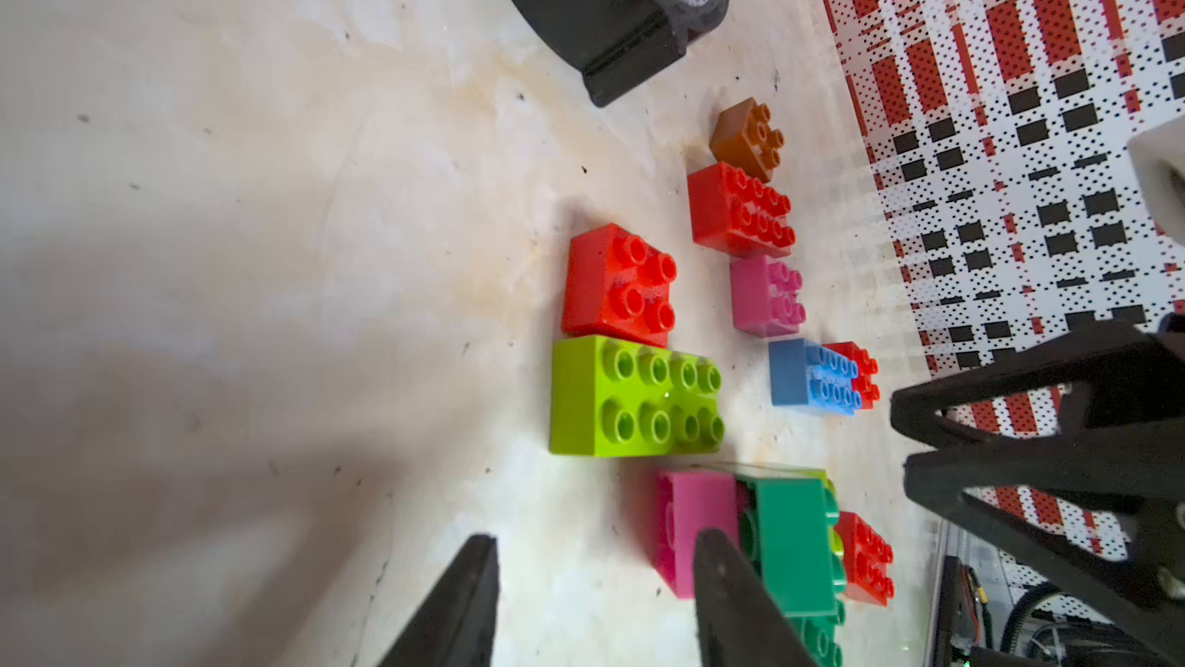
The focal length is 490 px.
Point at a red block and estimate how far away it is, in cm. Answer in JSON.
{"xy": [621, 274], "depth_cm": 15.4}
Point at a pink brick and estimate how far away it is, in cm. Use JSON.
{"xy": [766, 283], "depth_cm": 22.9}
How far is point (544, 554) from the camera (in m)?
0.136
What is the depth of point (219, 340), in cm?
9.3
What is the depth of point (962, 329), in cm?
56.7
